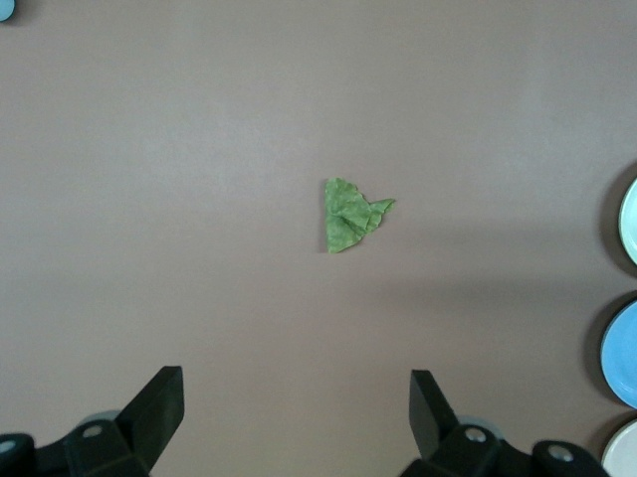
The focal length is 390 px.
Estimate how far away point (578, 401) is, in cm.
60.9
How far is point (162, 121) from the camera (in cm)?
59.7
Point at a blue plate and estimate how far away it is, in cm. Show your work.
Position in the image: (620, 338)
Edges: (619, 312), (619, 397)
Apparent span = 397 - 312 = 85 px
Physical span ≈ 13.2 cm
Depth = focal length * physical span / apparent span = 390 * 13.2 / 85 = 60.6 cm
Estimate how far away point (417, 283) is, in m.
0.603
